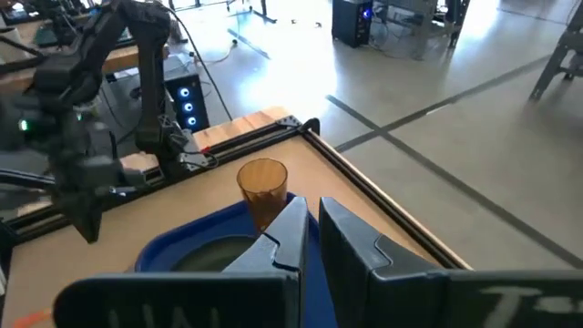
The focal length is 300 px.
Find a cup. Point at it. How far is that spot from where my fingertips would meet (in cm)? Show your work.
Where the fingertips would meet: pixel (317, 215), depth ≈ 10.9 cm
Cup: pixel (261, 176), depth ≈ 57.3 cm
Forward = object depth - fingertip depth = 57.3 - 10.9 = 46.4 cm
Right of the fingertips ≈ -6.2 cm
Down from the fingertips ≈ 0.3 cm
Distance = √(forward² + right² + down²) = √(46.4² + (-6.2)² + 0.3²) = 46.8 cm
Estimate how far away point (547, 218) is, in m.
1.737
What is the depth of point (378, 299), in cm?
5.7
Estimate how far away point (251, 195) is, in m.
0.525
